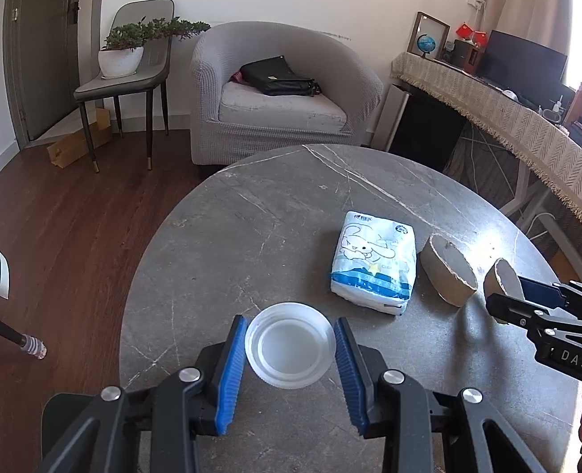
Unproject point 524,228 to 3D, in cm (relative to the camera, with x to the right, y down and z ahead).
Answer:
(101.2, -5.4, 86.8)

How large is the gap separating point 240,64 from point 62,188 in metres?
1.034

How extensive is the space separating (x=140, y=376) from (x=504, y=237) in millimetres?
400

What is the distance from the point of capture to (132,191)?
3.288 ft

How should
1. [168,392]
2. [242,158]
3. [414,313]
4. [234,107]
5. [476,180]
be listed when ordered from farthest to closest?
[476,180]
[242,158]
[234,107]
[414,313]
[168,392]

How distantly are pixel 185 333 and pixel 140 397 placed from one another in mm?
75

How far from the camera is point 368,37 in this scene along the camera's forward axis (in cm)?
121.0

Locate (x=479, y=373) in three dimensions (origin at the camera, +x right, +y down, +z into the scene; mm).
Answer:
(134, 94, 141)

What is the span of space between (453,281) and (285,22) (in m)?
1.510

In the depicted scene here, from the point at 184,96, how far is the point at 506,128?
5.112 ft

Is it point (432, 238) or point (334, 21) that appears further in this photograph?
point (334, 21)

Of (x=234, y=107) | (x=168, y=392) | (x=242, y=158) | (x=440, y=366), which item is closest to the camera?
(x=168, y=392)

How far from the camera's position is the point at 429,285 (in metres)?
0.195

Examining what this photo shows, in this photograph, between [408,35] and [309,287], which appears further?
[408,35]

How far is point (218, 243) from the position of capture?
18.8cm

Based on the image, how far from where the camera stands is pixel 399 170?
1.086 feet

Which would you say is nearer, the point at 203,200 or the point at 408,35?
the point at 203,200

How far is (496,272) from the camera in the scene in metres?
0.171

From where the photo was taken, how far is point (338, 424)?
114 mm

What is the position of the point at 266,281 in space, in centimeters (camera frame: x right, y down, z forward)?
(-1.5, 2.9, 17.2)

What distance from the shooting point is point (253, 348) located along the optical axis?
0.373ft

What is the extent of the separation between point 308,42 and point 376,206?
124.8 cm

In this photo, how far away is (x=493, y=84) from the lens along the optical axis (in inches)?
44.48
